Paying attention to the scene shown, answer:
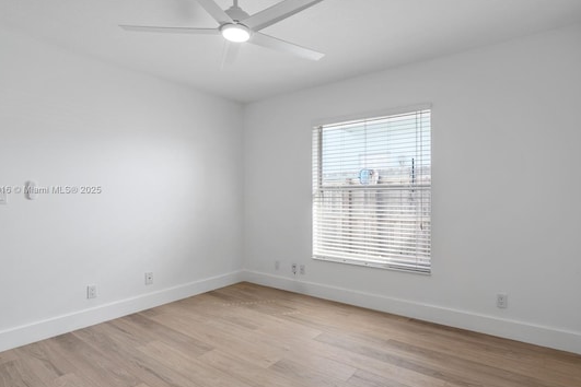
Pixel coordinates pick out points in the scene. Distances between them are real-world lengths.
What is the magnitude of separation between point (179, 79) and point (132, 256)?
2025 millimetres

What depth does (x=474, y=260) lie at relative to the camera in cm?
286

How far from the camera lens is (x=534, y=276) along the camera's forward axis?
2561 millimetres

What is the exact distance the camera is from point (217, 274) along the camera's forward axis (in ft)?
14.6

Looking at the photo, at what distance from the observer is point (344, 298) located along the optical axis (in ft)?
12.2

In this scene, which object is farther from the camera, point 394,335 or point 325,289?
point 325,289

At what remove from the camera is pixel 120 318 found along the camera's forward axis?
3.40m

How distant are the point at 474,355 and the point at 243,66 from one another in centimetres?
330

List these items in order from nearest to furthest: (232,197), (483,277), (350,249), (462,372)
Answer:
(462,372) → (483,277) → (350,249) → (232,197)

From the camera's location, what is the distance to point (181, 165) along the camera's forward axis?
4.03 m

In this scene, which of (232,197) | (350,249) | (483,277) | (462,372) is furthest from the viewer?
(232,197)

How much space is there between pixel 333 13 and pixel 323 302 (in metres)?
2.93

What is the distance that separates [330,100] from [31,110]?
286 cm

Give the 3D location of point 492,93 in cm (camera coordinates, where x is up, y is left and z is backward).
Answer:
(88, -178, -275)

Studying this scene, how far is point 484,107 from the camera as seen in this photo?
9.16 ft

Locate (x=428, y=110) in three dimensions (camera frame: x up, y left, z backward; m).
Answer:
(0.81, -1.36, -3.13)

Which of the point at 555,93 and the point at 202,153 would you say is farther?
the point at 202,153

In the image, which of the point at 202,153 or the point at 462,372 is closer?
the point at 462,372

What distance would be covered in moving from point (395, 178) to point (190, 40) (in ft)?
7.61

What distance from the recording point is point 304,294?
13.3 feet

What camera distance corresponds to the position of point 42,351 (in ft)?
8.92

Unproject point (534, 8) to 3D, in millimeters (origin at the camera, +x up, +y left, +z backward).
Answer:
(1315, -1731, -2194)

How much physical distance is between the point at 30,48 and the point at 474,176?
3989 mm
